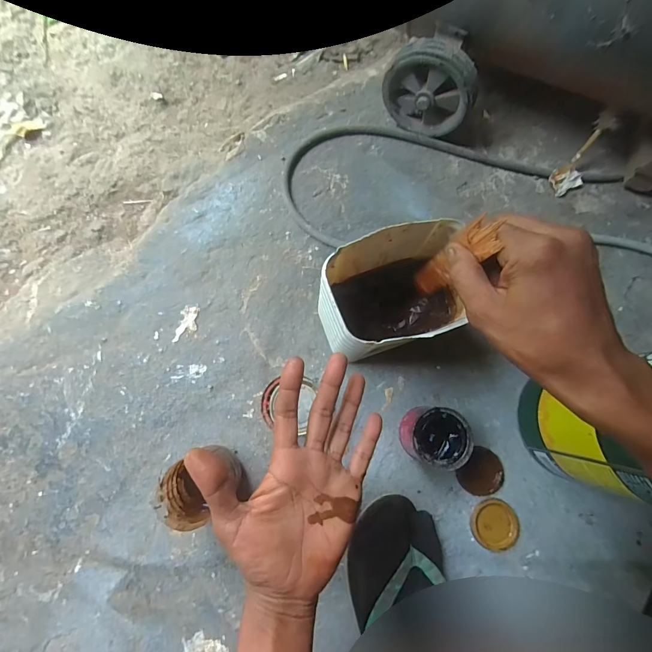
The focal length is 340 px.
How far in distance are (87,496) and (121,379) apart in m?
0.159

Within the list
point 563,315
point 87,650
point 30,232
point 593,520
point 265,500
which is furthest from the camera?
point 30,232

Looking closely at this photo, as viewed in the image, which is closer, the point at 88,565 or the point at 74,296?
the point at 88,565

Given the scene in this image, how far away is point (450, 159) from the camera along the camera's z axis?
22.75 inches

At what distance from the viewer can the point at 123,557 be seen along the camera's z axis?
44.8 centimetres

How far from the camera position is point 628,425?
7.70 inches

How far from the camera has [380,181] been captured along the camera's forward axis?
1.851 ft

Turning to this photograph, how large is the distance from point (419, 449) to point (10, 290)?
0.746 m

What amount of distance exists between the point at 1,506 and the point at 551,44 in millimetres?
915

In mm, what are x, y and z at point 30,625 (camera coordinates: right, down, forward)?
(-367, 372, 428)

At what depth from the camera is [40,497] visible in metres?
0.461

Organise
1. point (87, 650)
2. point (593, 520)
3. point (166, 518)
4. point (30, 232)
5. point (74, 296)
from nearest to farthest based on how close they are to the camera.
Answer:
point (166, 518), point (87, 650), point (593, 520), point (74, 296), point (30, 232)

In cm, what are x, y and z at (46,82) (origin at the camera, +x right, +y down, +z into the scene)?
(-62.1, -54.0, 76.5)

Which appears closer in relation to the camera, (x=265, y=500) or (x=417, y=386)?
(x=265, y=500)

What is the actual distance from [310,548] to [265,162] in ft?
1.795

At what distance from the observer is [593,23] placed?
386 millimetres

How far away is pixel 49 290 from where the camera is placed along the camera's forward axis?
563mm

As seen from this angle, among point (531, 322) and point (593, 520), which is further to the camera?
point (593, 520)

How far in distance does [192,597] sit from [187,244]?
488mm

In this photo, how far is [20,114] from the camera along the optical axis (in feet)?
2.453

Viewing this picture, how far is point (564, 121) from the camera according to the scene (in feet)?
1.964

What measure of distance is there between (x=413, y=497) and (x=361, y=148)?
0.546m

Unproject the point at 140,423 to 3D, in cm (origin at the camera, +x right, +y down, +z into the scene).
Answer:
(-26.0, 13.7, 48.2)
